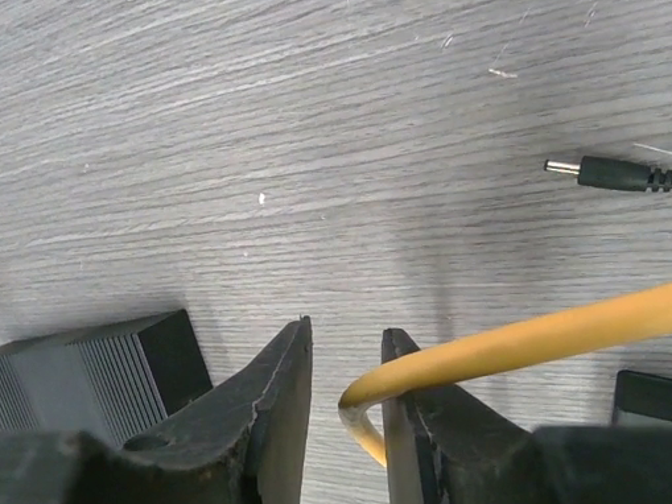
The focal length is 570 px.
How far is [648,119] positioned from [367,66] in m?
0.08

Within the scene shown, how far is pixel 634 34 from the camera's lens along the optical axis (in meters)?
0.15

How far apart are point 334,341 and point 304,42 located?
106 millimetres

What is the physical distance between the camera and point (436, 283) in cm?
19.0

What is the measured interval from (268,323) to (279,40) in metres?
0.11

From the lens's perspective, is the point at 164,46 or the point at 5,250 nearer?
the point at 164,46

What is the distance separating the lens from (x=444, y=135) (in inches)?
6.95

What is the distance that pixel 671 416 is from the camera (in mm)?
149

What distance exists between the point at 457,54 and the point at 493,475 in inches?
5.88

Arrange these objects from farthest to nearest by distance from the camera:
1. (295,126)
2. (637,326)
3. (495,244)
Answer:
(295,126)
(495,244)
(637,326)

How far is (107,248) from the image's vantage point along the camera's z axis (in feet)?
0.86

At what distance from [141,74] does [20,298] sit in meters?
0.15

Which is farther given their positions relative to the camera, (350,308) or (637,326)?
(350,308)

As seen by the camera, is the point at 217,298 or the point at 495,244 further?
the point at 217,298

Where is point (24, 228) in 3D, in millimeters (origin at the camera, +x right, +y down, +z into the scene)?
(-155, -11, 287)

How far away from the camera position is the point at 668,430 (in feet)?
0.11

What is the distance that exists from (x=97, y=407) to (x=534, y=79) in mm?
220

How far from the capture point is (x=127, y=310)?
267 mm

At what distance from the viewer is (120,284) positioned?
26.4 centimetres

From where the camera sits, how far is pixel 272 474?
3.55 inches

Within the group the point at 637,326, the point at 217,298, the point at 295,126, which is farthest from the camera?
the point at 217,298

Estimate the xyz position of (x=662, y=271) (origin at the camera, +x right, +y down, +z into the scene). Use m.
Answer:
(0.092, 0.005, 0.157)

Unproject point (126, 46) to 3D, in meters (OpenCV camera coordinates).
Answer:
(-0.082, -0.080, 0.228)
